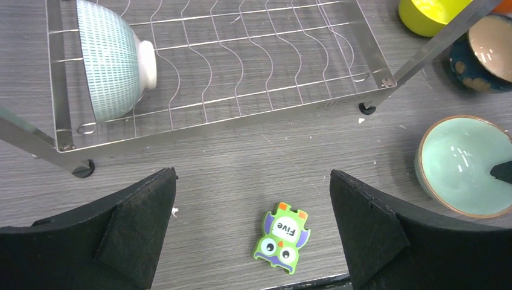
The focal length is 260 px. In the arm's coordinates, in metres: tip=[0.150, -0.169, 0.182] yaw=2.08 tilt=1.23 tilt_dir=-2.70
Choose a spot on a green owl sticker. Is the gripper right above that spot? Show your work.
Green owl sticker: at (285, 237)
Spot straight below the gripper: (227, 211)
Error right in the picture ≈ 0.064 m
Error up in the picture ≈ -0.030 m
Picture right, in the arm's axes = (cos(yaw), sin(yaw)) = (cos(2.08), sin(2.08)) = (-0.487, 0.873)
Picture up, in the arm's axes = (-sin(yaw), cos(yaw)) = (-0.873, -0.487)
Move = error right × picture right + error up × picture up = 0.064 × (-0.487, 0.873) + (-0.030) × (-0.873, -0.487) = (-0.005, 0.070) m
Target = tip + move = (0.150, -0.169) + (-0.005, 0.070) = (0.145, -0.099) m
Distance to move = √((-0.005)² + 0.070²) = 0.070 m
Lined up (within 0.02 m)? 0.070 ≥ 0.02, so no
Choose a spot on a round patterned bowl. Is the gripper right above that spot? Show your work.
Round patterned bowl: at (119, 61)
Spot straight below the gripper: (227, 211)
Error right in the picture ≈ -0.108 m
Error up in the picture ≈ 0.115 m
Picture right, in the arm's axes = (cos(yaw), sin(yaw)) = (cos(2.08), sin(2.08)) = (-0.487, 0.873)
Picture up, in the arm's axes = (-sin(yaw), cos(yaw)) = (-0.873, -0.487)
Move = error right × picture right + error up × picture up = -0.108 × (-0.487, 0.873) + 0.115 × (-0.873, -0.487) = (-0.048, -0.150) m
Target = tip + move = (0.150, -0.169) + (-0.048, -0.150) = (0.102, -0.319) m
Distance to move = √((-0.048)² + (-0.150)²) = 0.157 m
Lined up (within 0.02 m)? 0.157 ≥ 0.02, so no
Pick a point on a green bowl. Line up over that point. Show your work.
Green bowl: at (464, 146)
Spot straight below the gripper: (227, 211)
Error right in the picture ≈ 0.308 m
Error up in the picture ≈ 0.082 m
Picture right, in the arm's axes = (cos(yaw), sin(yaw)) = (cos(2.08), sin(2.08)) = (-0.487, 0.873)
Picture up, in the arm's axes = (-sin(yaw), cos(yaw)) = (-0.873, -0.487)
Move = error right × picture right + error up × picture up = 0.308 × (-0.487, 0.873) + 0.082 × (-0.873, -0.487) = (-0.222, 0.229) m
Target = tip + move = (0.150, -0.169) + (-0.222, 0.229) = (-0.072, 0.060) m
Distance to move = √((-0.222)² + 0.229²) = 0.319 m
Lined up before the move (within 0.02 m)? 0.319 ≥ 0.02, so no
